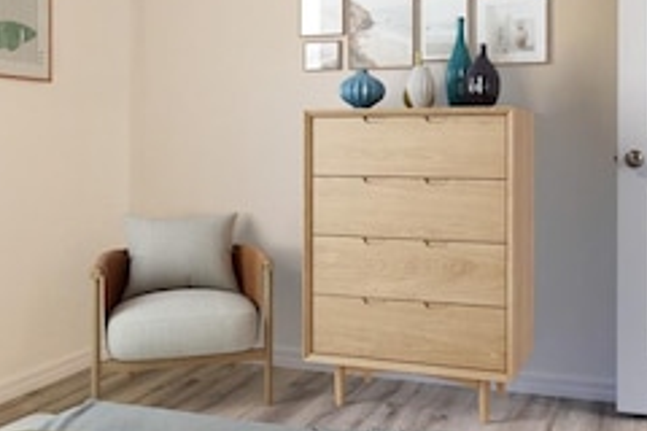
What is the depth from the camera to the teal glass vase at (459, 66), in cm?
293.2
